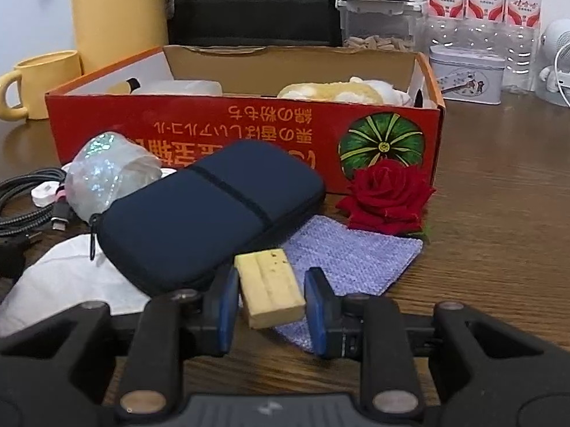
### The small yellow block @ x=272, y=296 is where the white container @ x=467, y=75 has to end up. Which way does it move, left or right?
Left

### Can you tell me if the red fabric rose is narrow enough for a gripper that opens to 3 centimeters? Write 1 for yes and 0 for no.
0

### Is the red fabric rose down or up from the small yellow block @ x=272, y=296, going by the image?
Up

### Which way along the image's horizontal axis does the red cardboard box @ x=339, y=137 need to go to meet the white container @ x=467, y=75? Reply with left or right.
Right

### In this wrist photo, which way must the red fabric rose be shifted sideways to sit at the horizontal centre?
Left

